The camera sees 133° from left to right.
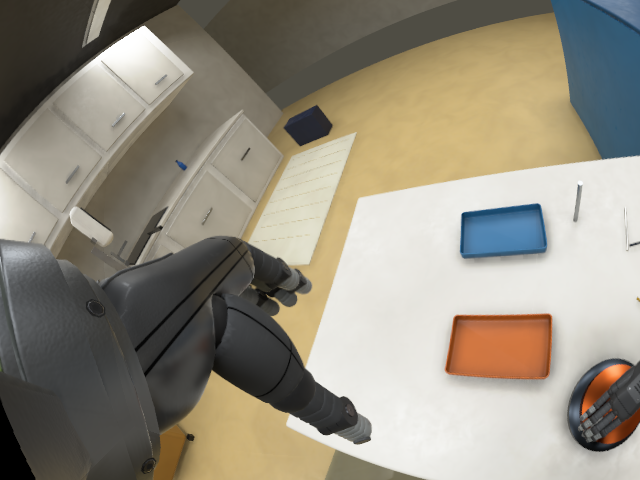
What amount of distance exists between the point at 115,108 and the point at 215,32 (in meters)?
7.01

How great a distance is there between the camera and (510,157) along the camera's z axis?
1496 mm

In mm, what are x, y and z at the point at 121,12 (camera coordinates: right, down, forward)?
(-2591, -2969, 2026)

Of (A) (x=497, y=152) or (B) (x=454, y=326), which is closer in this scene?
(B) (x=454, y=326)

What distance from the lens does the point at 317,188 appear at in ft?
8.75

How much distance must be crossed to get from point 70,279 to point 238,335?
1.81 inches

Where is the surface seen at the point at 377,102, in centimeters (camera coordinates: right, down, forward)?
(70.4, -168.3, 303.7)

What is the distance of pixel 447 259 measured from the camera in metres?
0.64

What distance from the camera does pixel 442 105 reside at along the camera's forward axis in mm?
2246

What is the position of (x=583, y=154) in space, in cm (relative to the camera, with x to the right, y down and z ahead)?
(167.5, -54.4, 111.7)

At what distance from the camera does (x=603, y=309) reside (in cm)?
33.0

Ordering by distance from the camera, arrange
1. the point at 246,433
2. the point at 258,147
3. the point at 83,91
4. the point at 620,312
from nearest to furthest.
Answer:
1. the point at 620,312
2. the point at 246,433
3. the point at 83,91
4. the point at 258,147

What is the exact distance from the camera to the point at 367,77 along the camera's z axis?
3.75 m

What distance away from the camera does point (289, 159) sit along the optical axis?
3.55 m

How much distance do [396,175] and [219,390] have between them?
226.7cm

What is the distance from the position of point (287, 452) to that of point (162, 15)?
5.99m

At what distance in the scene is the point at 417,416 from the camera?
47.2cm

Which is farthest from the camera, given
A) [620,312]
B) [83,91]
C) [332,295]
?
[83,91]

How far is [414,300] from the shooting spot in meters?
0.64

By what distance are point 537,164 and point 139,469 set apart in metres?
2.00

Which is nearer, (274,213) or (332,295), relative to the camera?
(332,295)

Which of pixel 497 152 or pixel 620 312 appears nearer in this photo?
pixel 620 312

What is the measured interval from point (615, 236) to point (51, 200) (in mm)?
3257
